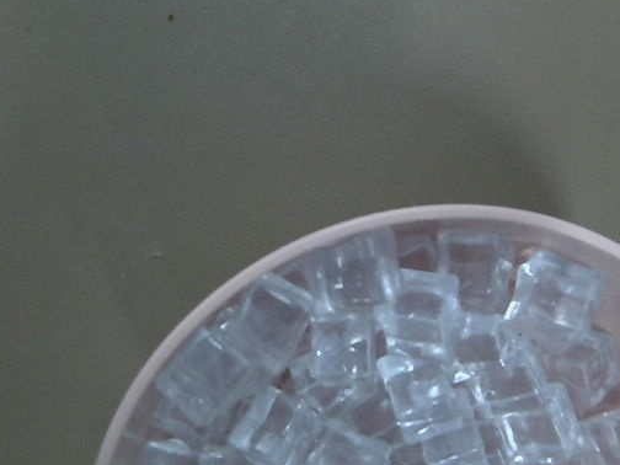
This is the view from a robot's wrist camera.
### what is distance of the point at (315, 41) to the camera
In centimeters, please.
23.2 cm.

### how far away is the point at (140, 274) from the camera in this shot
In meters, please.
0.242 m.

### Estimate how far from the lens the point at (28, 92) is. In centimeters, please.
22.9 cm.

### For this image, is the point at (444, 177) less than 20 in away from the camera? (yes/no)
Yes.

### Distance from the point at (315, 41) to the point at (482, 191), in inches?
3.7 in.

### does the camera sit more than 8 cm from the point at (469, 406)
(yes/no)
Yes.

